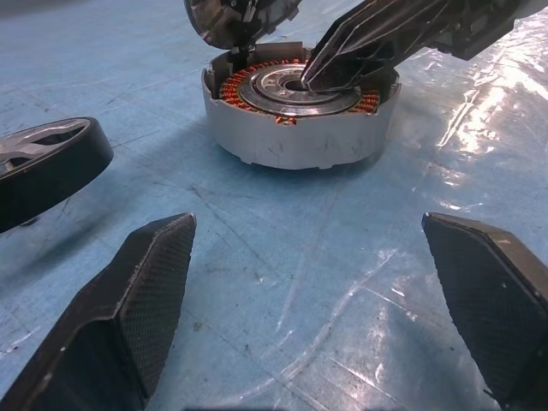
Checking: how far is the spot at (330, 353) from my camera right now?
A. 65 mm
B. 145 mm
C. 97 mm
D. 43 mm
C
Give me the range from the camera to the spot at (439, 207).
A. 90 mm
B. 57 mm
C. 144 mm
C
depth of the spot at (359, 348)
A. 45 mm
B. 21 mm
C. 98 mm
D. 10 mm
C
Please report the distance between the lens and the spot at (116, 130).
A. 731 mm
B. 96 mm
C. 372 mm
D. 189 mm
D
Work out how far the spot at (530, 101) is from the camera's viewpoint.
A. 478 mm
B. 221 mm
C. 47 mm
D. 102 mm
B
